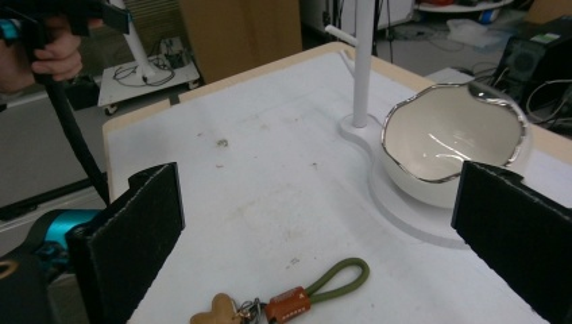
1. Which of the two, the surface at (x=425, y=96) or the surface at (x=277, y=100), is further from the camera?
the surface at (x=277, y=100)
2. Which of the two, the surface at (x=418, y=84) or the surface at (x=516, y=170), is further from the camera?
the surface at (x=418, y=84)
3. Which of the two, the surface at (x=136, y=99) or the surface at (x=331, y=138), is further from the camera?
the surface at (x=136, y=99)
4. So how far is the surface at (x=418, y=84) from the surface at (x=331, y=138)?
22.5 cm
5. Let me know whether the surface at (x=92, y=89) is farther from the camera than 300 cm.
no
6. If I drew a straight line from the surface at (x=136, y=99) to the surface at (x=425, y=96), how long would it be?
210.4 cm
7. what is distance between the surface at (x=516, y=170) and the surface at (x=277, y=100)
38.3 cm
